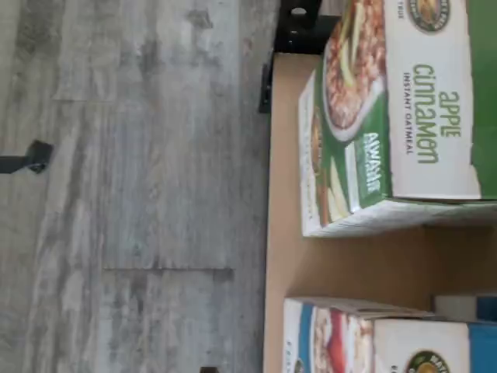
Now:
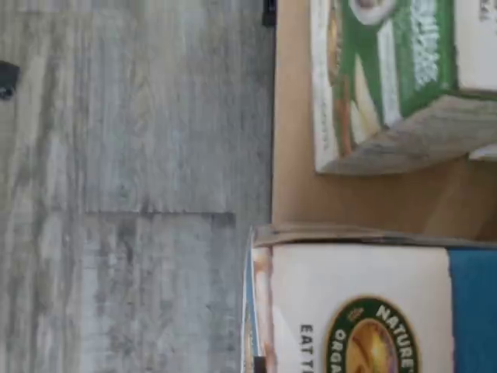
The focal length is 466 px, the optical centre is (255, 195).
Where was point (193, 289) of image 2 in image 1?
[196, 337]
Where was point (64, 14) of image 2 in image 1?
[92, 101]
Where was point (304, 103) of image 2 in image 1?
[293, 181]
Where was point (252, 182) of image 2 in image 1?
[248, 243]
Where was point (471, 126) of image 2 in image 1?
[409, 215]
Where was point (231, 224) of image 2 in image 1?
[230, 279]
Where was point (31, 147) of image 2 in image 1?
[59, 213]
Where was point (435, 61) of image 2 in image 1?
[378, 178]
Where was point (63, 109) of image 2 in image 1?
[88, 180]
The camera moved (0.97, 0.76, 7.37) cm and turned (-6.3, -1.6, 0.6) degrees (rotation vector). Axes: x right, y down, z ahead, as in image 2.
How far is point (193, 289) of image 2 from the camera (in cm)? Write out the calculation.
In image 1: (196, 337)
Lens distortion: small
Without the rotation = (196, 337) rotated by (6.3, 1.6, -0.6) degrees = (212, 283)
Parallax in x = 212 - 193 = 19 px
Pixels from centre = 212 - 255 = -43 px
Depth = (focal length * move right - pixels from centre * move ahead) / parallax = (466 * 0.97 - (-43) * 7.37) / 19 = (452.02 - (-316.91)) / 19 = 768.93 / 19 = 40.5 cm
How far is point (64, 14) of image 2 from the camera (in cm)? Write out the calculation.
In image 1: (92, 101)
Lens distortion: small
Without the rotation = (92, 101) rotated by (6.3, 1.6, -0.6) degrees = (101, 49)
Parallax in x = 101 - 64 = 37 px
Pixels from centre = 101 - 255 = -154 px
Depth = (focal length * move right - pixels from centre * move ahead) / parallax = (466 * 0.97 - (-154) * 7.37) / 37 = (452.02 - (-1134.98)) / 37 = 1587 / 37 = 42.9 cm
